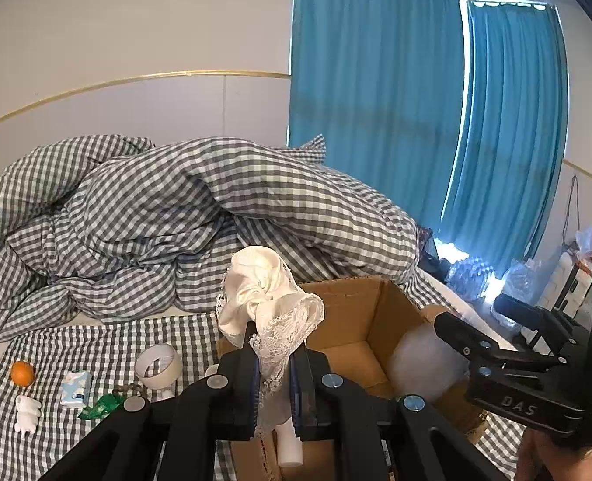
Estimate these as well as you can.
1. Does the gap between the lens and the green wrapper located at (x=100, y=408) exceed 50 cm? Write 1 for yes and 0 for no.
0
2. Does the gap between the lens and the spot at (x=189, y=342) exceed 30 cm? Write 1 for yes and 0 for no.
1
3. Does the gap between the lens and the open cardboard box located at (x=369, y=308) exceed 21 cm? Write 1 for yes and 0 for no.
1
